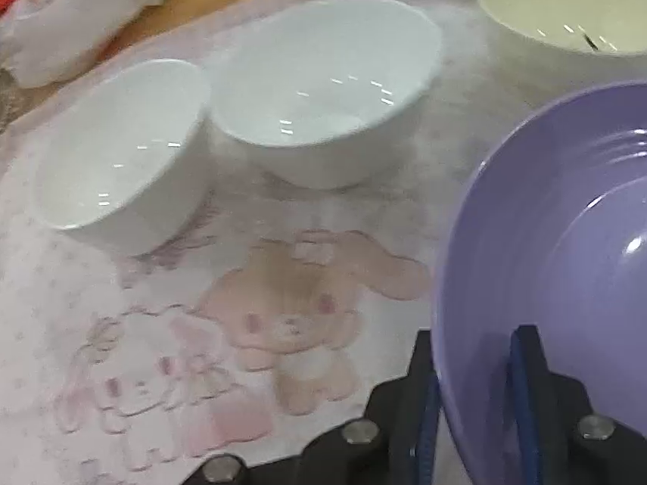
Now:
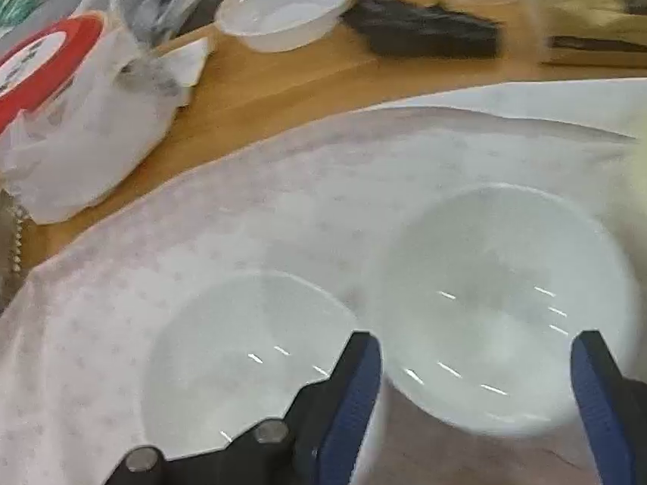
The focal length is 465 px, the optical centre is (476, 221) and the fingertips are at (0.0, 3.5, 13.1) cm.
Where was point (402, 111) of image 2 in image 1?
out of view
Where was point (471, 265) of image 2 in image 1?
[326, 67]
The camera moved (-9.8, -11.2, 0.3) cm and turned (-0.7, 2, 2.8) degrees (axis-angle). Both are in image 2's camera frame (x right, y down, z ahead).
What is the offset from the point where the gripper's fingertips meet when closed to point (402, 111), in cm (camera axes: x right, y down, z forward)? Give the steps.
Same point in image 1: out of view, so can't triangulate
Depth ~ 32.9 cm
Right of the camera ~ -5.4 cm
Down from the camera ~ -8.0 cm
Offset = (right, down, depth) - fingertips = (-5.4, -8.0, 32.9) - (0.0, 3.5, 13.1) = (-5.4, -11.5, 19.8) cm
Is that point where the fingertips would close? no
